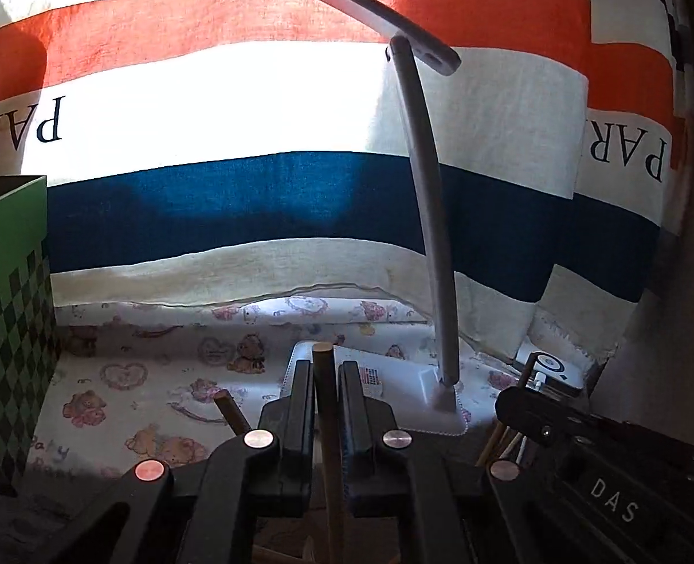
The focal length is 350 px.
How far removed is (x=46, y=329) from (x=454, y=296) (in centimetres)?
26.4

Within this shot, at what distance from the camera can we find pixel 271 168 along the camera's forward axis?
222mm

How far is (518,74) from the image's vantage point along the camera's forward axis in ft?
0.499

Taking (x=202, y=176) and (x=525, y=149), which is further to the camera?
(x=202, y=176)

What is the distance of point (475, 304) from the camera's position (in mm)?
214

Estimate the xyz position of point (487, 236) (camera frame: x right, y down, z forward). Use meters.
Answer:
(0.083, -0.026, 0.194)

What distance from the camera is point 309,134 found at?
0.217 m

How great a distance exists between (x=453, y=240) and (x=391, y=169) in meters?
0.063

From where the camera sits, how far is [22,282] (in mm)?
129

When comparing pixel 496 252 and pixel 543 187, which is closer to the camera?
pixel 543 187

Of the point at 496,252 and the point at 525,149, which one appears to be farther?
the point at 496,252

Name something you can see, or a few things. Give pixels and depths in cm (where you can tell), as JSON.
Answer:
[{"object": "upright chopstick", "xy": [330, 465]}, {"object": "cartoon-print tablecloth", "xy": [163, 384], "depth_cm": 20.8}, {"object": "striped curtain", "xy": [266, 86], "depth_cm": 19.4}, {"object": "grey desk lamp", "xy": [430, 218], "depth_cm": 19.1}]

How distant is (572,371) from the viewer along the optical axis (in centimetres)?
32.7

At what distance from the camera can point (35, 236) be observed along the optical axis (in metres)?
0.143

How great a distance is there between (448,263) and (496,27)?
145 millimetres

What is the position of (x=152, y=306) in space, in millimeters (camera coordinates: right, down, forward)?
(-138, 18, 224)

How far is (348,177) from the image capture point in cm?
23.6

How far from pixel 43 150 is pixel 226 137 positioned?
0.136 metres
